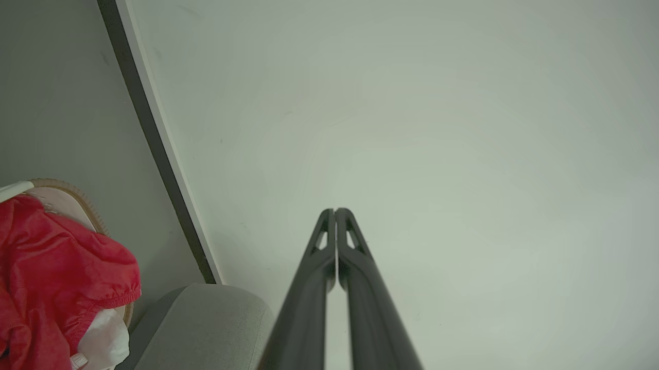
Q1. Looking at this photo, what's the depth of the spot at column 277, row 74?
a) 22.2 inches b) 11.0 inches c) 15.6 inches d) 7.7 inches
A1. a)

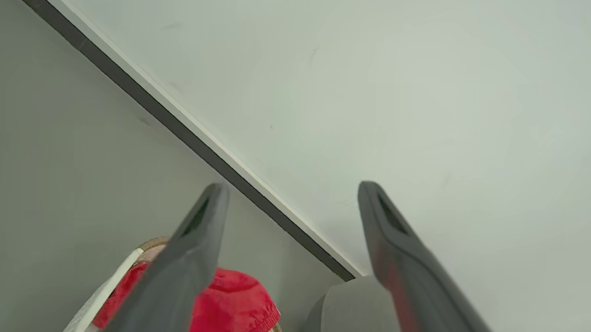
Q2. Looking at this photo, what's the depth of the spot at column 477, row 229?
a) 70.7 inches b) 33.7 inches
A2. b)

